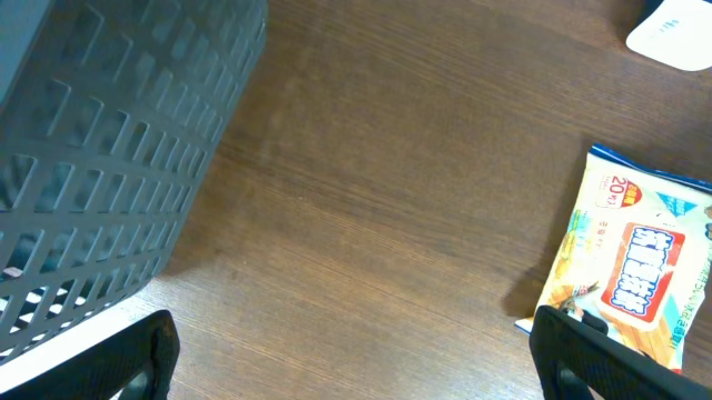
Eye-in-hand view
The depth of the surface at [137, 31] is 18 centimeters.
For the surface at [345, 145] versus the surface at [117, 232], closer to the camera is the surface at [117, 232].
A straight line from the surface at [137, 31] to the surface at [345, 145] would be 23 centimeters long.
